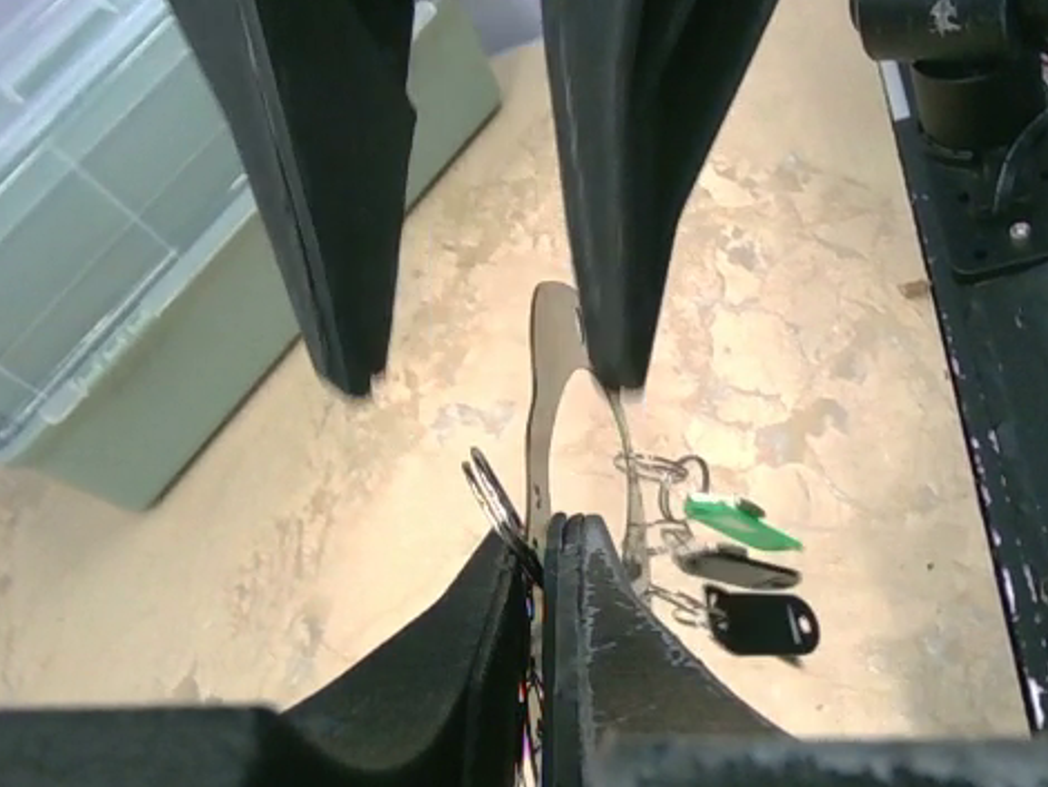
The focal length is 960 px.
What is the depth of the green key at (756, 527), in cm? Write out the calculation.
Physical size ~ 6.1 cm
Edge pixels: (689, 495), (799, 548)
Size in the image = sqrt((799 - 689)**2 + (548 - 495)**2) = 122 px
Distance = focal length * physical size / size in the image = 960 * 6.1 / 122 = 48.0 cm
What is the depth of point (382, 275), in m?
0.15
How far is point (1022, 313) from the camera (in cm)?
45.6
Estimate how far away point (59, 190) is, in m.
0.52
